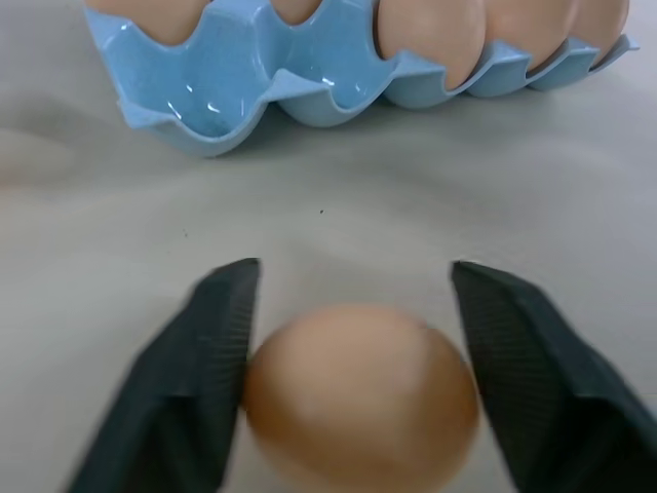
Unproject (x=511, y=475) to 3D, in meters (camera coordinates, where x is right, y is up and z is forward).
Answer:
(0.031, -0.039, 0.068)

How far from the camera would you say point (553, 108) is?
20.6 centimetres

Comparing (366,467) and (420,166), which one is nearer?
(366,467)

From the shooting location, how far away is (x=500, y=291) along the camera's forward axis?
0.078m

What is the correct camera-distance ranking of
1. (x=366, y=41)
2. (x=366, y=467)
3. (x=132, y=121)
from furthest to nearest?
(x=366, y=41) > (x=132, y=121) > (x=366, y=467)

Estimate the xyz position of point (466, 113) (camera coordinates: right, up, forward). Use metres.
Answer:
(0.066, 0.064, 0.191)

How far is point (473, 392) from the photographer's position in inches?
3.20

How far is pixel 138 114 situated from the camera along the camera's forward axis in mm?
112

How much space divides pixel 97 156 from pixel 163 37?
48mm

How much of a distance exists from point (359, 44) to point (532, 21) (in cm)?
6.9

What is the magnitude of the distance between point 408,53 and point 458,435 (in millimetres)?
127

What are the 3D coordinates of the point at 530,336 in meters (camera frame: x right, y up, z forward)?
(0.034, -0.015, 0.067)

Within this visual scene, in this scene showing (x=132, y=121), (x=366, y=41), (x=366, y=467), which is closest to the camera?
(x=366, y=467)

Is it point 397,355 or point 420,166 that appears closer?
point 397,355

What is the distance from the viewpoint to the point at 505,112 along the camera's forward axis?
0.646 feet

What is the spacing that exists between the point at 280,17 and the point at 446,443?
152 millimetres

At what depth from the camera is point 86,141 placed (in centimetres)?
14.5

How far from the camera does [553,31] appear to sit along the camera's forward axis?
160 millimetres

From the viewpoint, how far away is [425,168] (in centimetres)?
16.7

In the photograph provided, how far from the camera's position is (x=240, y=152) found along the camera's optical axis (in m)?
0.155

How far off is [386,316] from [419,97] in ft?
0.343

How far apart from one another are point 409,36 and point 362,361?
12.4 cm

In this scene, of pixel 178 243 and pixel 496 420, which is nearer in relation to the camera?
pixel 496 420
